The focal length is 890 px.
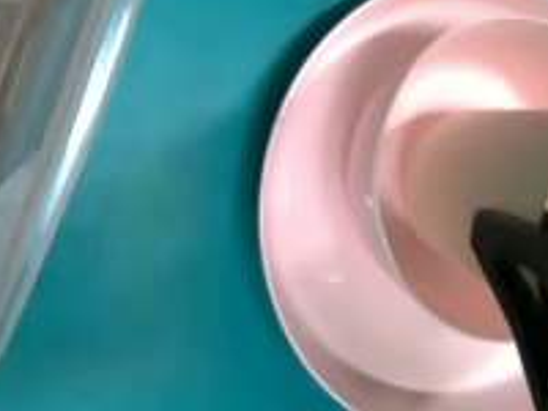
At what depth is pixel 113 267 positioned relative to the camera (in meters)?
0.318

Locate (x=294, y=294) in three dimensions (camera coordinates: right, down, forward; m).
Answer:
(0.009, 0.033, 0.329)

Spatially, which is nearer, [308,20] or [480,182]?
[480,182]

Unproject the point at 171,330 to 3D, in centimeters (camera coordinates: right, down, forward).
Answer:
(-3.6, 4.5, 32.7)

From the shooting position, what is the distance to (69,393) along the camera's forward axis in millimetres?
315

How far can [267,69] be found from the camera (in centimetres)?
33.5

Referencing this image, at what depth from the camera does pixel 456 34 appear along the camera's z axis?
0.347m

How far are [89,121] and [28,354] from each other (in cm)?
12.6

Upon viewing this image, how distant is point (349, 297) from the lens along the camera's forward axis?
1.121ft

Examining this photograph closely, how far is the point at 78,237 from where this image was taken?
1.029ft

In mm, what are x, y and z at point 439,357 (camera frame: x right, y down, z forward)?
(69, 62, 360)

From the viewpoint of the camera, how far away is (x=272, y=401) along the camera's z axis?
0.343 metres

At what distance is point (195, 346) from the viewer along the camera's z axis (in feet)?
1.086

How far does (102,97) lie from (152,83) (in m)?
0.108

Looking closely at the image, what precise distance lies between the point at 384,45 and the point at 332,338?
114 millimetres

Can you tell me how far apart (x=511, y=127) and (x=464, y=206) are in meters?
0.032

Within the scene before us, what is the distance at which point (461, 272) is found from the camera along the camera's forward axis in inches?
12.49

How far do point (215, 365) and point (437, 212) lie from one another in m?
0.100

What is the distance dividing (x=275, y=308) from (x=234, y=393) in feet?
0.136
